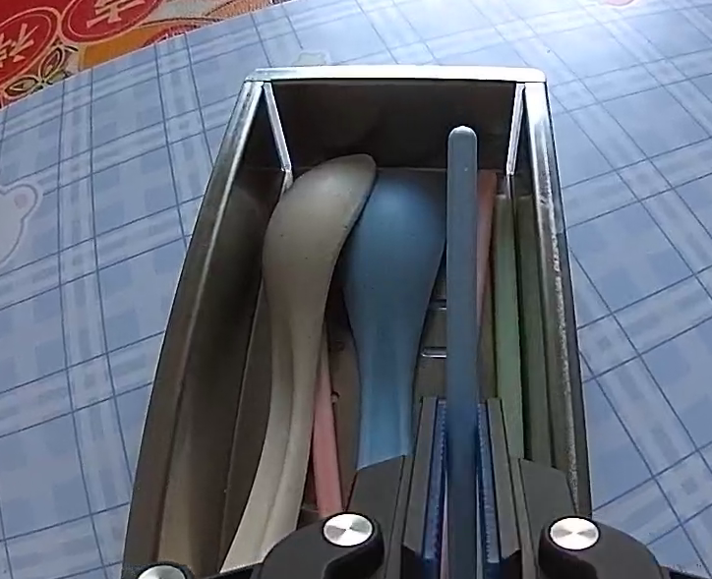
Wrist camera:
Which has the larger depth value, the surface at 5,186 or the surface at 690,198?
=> The surface at 5,186
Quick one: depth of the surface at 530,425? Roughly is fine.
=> 13 cm
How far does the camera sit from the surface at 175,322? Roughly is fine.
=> 14 cm
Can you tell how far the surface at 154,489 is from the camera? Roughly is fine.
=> 12 cm
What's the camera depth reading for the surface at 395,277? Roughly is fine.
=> 17 cm
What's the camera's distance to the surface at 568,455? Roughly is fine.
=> 12 cm
